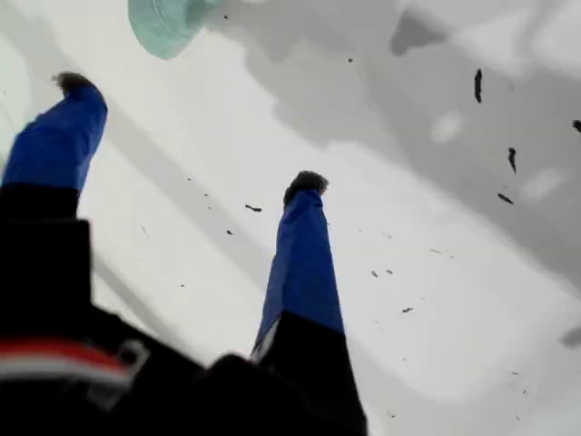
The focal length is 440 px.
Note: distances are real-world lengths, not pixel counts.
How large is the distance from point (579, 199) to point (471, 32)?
0.226 feet

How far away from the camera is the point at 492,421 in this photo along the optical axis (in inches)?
9.43

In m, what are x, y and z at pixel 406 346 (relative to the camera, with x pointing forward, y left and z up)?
(0.237, -0.063, -0.068)

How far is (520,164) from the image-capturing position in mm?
158

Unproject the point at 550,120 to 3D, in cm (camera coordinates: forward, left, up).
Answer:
(14.5, -8.5, 3.2)

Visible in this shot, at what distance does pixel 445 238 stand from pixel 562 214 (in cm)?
4.3

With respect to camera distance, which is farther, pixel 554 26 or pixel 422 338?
pixel 422 338

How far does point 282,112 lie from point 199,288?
0.16 metres

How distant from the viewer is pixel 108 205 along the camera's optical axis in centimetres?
30.2

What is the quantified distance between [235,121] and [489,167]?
0.11 m

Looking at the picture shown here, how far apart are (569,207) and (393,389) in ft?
0.50

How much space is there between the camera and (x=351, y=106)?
0.17 meters

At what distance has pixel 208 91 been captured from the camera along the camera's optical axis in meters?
0.20

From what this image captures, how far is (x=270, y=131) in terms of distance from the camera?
0.20m

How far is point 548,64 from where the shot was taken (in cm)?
13.7

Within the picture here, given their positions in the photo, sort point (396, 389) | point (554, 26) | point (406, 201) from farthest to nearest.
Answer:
point (396, 389) → point (406, 201) → point (554, 26)

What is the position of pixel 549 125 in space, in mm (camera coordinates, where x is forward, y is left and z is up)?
(146, -85, 30)

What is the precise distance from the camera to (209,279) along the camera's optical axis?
0.29 m

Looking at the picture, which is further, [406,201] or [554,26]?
[406,201]

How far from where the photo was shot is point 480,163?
164 millimetres

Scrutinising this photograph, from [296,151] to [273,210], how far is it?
3.9cm

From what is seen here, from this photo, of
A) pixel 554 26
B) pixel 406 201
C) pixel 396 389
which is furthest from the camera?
pixel 396 389

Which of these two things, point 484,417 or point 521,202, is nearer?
point 521,202
